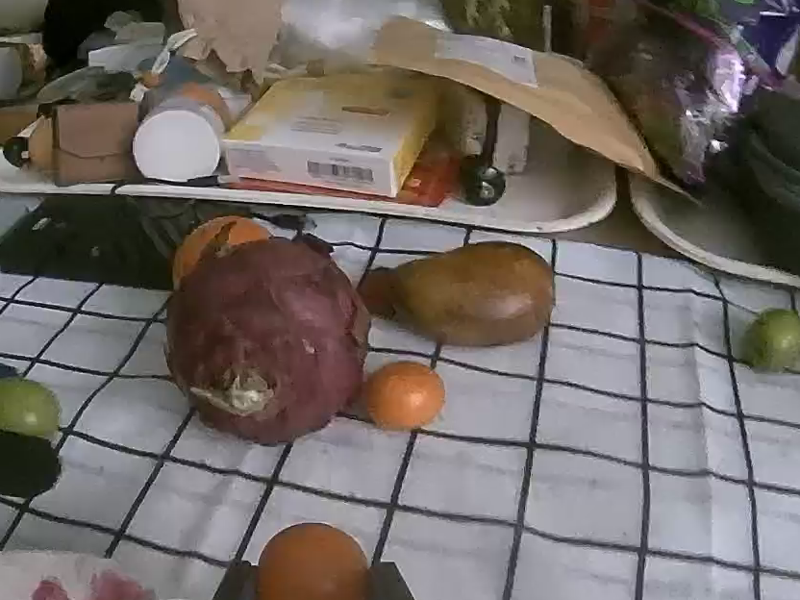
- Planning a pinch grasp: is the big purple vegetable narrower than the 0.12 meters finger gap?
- yes
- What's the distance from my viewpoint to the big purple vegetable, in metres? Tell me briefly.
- Looks like 0.243 meters.
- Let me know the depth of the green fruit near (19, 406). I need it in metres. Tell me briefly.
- The green fruit near (19, 406) sits about 0.190 meters away.
